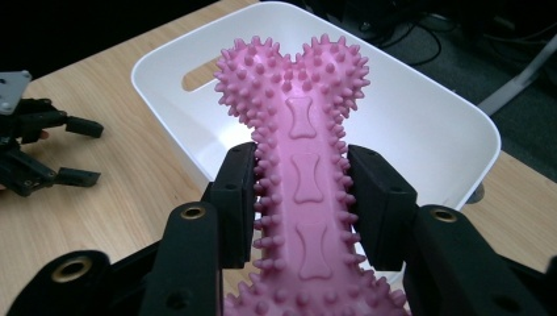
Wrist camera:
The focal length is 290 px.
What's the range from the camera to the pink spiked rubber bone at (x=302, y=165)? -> about 92 millimetres
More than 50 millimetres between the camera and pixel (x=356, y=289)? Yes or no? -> yes
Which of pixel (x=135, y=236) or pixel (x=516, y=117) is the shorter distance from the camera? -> pixel (x=135, y=236)
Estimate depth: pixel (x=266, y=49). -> about 113 millimetres
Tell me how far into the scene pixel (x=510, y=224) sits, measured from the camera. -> about 306 millimetres
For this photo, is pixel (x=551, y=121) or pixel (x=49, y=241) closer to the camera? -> pixel (x=49, y=241)
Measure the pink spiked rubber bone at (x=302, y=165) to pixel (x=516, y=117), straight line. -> about 1469 millimetres
